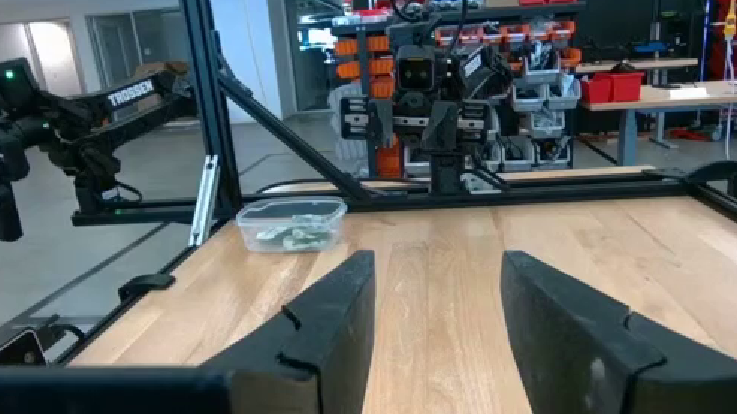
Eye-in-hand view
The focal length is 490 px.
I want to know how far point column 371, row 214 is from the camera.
77 cm.
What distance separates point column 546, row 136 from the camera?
200 cm.
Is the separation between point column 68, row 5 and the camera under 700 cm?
Yes.
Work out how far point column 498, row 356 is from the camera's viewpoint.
40 cm.
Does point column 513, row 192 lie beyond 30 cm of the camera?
Yes.
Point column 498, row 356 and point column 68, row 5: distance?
583 cm.
